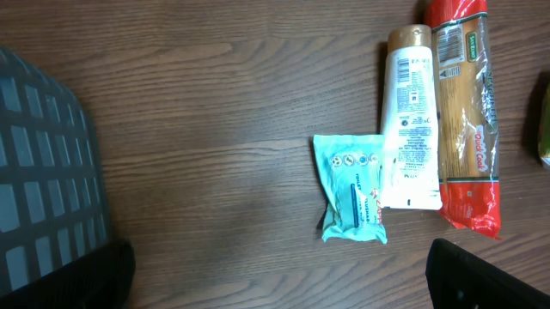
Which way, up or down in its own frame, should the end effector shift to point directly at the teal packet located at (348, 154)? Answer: down
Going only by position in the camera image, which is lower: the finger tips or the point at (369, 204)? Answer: the finger tips
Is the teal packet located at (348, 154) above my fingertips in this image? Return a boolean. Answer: true
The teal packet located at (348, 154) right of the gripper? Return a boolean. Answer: true
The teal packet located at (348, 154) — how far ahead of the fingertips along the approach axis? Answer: 223 millimeters
